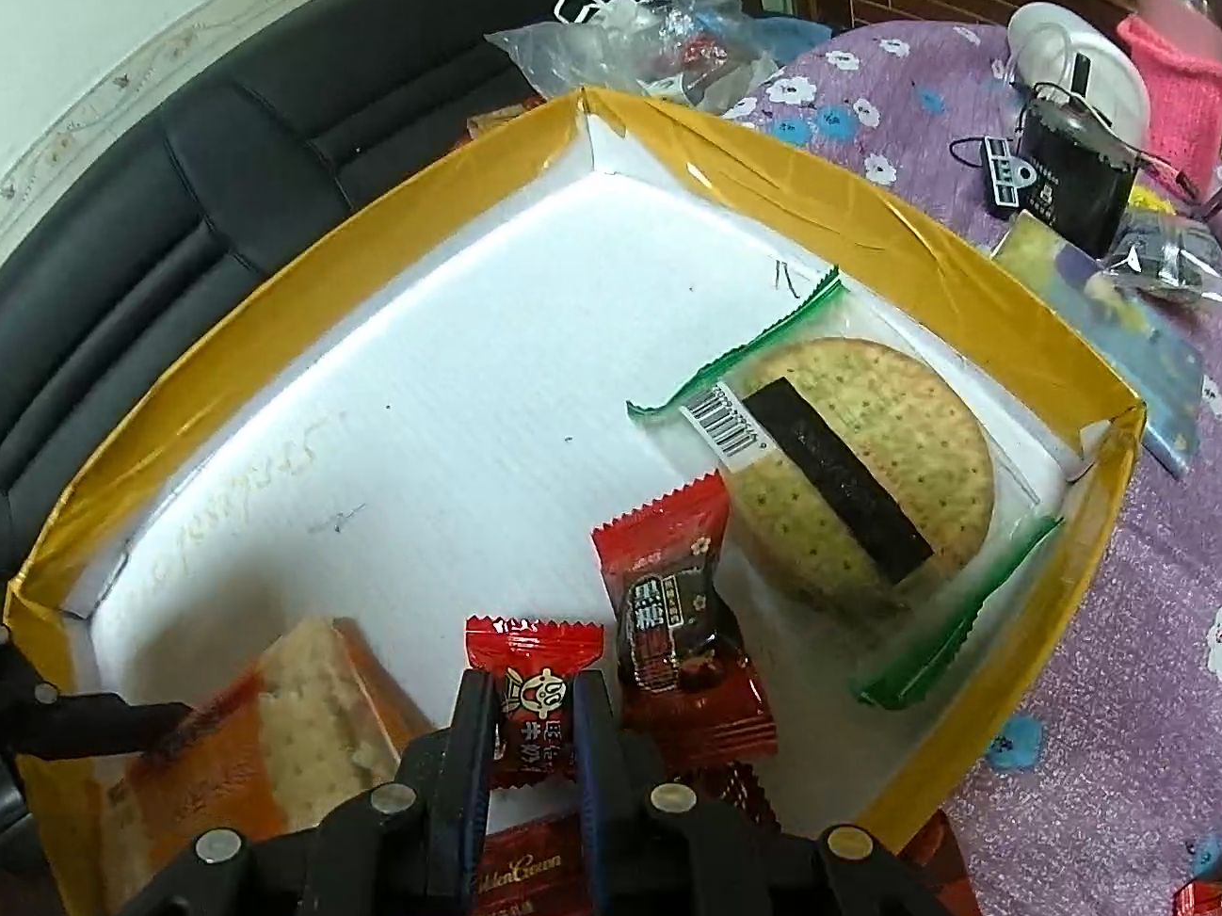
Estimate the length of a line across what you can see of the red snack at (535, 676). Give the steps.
True size ≈ 3.6 cm
Endpoints: (535, 620), (535, 781)
Apparent size = 781 - 620 = 161 px
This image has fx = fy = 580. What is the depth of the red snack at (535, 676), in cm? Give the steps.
Depth = focal length · true size / apparent size = 580 · 3.6 / 161 = 13.0 cm
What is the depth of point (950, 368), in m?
0.134
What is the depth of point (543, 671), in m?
0.124
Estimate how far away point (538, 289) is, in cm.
19.0
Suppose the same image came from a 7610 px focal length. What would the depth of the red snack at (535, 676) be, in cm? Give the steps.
Depth = focal length · true size / apparent size = 7610 · 3.6 / 161 = 170.2 cm
